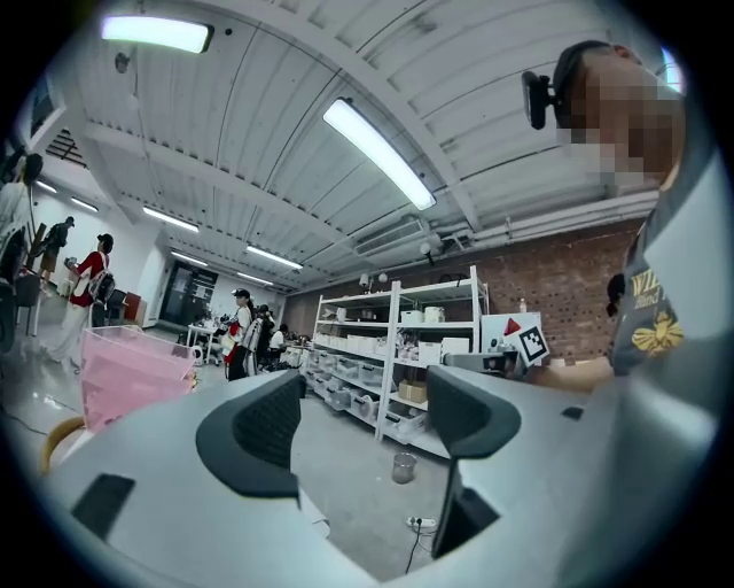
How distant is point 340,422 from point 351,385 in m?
0.644

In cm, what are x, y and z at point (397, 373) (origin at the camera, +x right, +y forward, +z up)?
(44.0, 219.3, -113.1)

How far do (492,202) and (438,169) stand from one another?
0.990 metres

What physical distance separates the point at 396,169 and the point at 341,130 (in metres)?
0.515

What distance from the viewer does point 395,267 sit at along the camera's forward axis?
3.200 metres

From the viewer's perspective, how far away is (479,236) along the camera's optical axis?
1845 mm

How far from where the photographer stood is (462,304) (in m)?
2.149

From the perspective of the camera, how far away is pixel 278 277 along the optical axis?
5.344 m

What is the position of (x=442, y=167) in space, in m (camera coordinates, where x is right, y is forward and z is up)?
(0.705, 1.311, 1.126)

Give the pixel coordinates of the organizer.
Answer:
[125,372]

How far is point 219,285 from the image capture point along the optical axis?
4645mm

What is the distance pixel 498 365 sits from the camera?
0.739 ft

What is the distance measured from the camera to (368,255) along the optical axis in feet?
9.689

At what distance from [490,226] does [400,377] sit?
2.529 meters

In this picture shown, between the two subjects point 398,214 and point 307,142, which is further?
point 398,214

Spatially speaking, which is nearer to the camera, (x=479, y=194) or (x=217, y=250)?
(x=479, y=194)

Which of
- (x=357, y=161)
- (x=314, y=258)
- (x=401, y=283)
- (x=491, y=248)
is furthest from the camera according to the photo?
(x=314, y=258)

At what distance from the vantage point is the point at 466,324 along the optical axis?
58.82 inches
